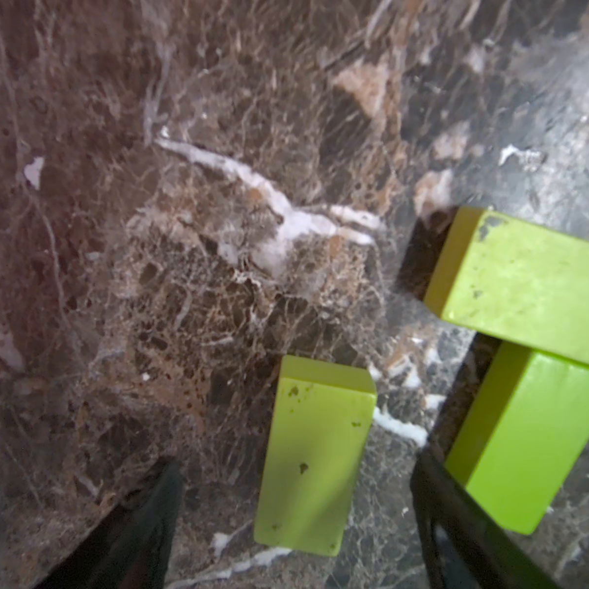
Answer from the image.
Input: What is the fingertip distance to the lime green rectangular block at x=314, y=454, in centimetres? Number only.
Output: 1.0
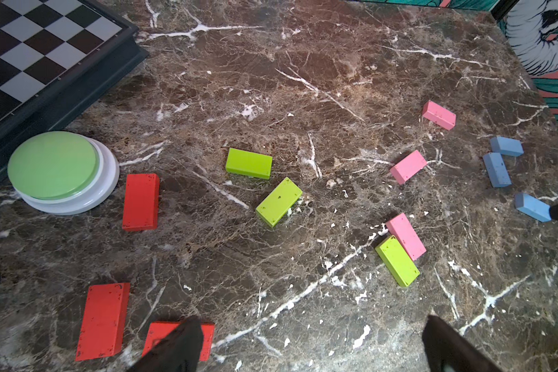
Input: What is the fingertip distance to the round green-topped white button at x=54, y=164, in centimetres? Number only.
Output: 30.9
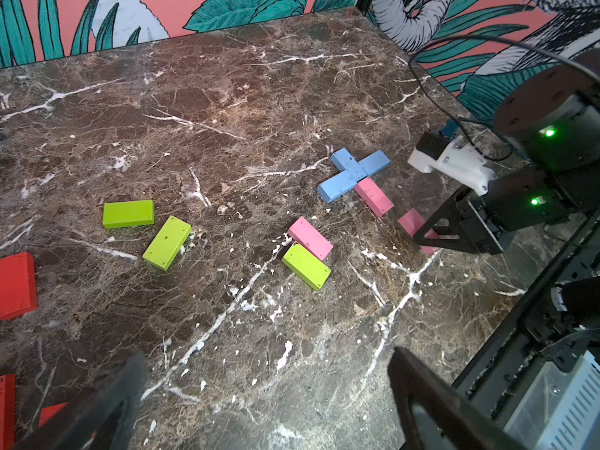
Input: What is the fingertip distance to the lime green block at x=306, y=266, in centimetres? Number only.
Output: 24.1
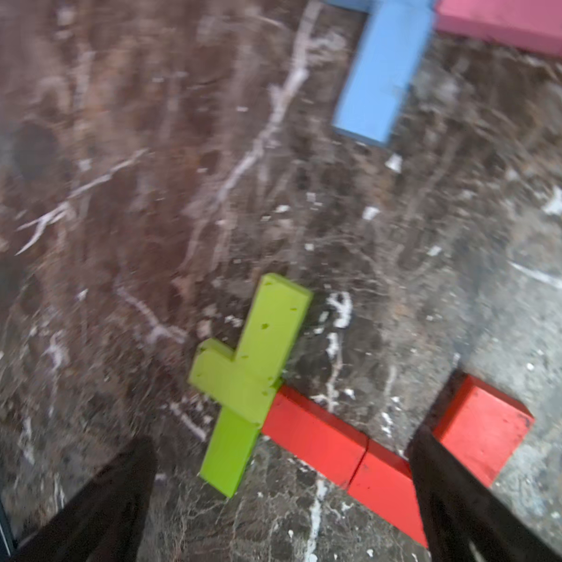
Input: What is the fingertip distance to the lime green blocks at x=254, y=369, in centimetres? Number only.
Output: 10.8
